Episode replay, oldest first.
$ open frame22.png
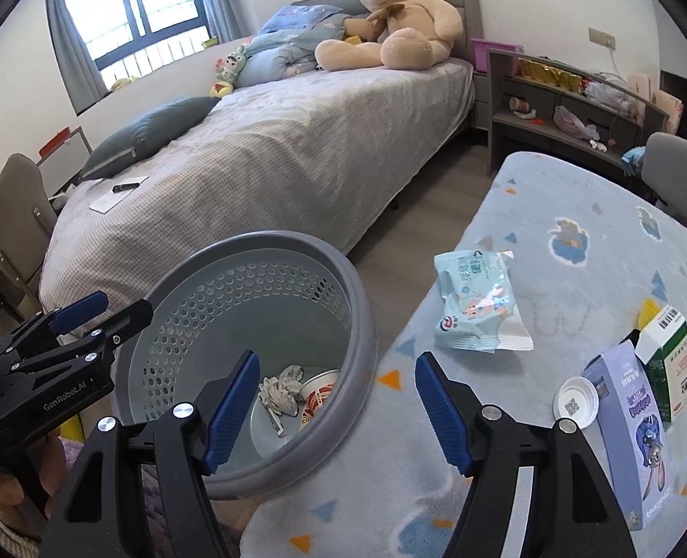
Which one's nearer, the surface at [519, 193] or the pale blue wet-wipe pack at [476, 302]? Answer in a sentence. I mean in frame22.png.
It's the pale blue wet-wipe pack at [476, 302].
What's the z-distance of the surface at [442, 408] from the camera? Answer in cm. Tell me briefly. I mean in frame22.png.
Depth: 8.3 cm.
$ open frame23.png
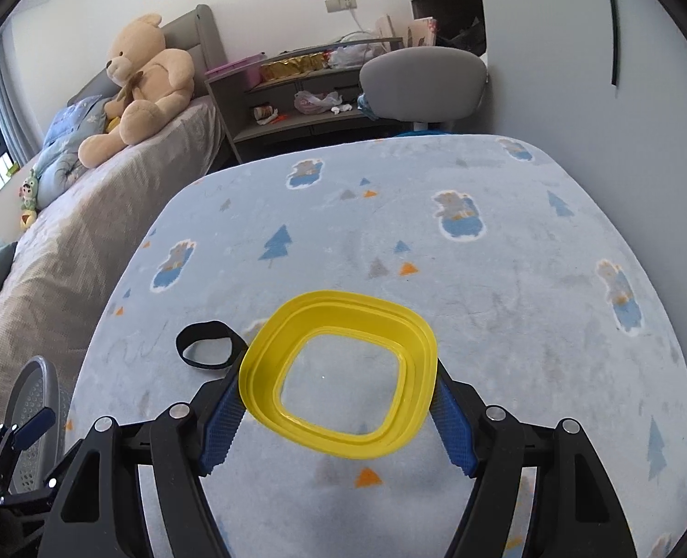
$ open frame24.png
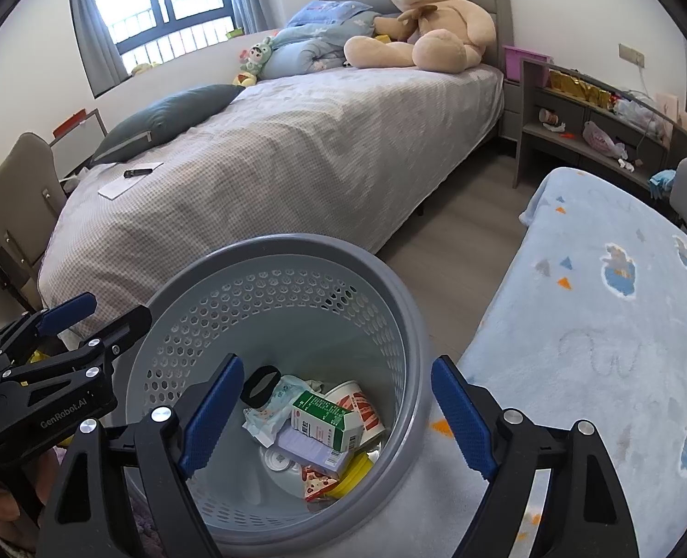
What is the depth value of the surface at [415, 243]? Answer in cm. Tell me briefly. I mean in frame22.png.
Somewhere near 91.2 cm.
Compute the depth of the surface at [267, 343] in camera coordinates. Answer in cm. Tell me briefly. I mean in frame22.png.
39.9 cm.
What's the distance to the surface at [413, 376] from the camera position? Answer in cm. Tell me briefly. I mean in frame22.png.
Close to 19.0 cm.
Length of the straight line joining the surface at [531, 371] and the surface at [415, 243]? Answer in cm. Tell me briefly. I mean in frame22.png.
~77.1 cm
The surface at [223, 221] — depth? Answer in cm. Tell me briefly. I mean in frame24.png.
Roughly 42.0 cm.
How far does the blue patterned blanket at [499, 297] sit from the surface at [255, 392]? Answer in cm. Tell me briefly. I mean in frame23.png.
Somewhere around 20.1 cm.
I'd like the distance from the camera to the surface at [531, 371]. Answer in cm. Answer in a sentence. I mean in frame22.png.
The camera is 17.0 cm from the surface at [531, 371].
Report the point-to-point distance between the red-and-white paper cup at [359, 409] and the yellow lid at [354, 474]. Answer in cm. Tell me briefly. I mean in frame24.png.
About 8.5 cm, straight-line.
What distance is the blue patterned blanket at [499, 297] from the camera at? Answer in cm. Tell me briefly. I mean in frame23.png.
Around 21.0 cm.
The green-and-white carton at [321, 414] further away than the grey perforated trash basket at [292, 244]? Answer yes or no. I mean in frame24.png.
yes
